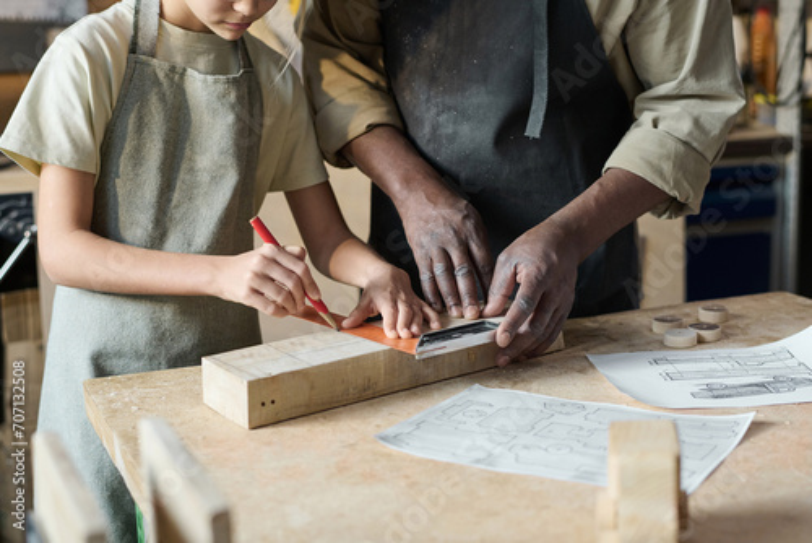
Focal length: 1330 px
width of the wooden block located at x=323, y=374?
A. 0.16 metres
B. 0.08 metres
B
I need the length of the wooden block located at x=323, y=374.
A. 0.39 metres
B. 0.67 metres
A
what depth is the blueprint paper located at x=551, y=434 at
A. 2.96 metres
B. 1.37 metres
C. 13.87 metres
D. 6.41 metres
B
The wooden block located at x=323, y=374 — depth?
A. 0.32 metres
B. 0.68 metres
C. 1.45 metres
C
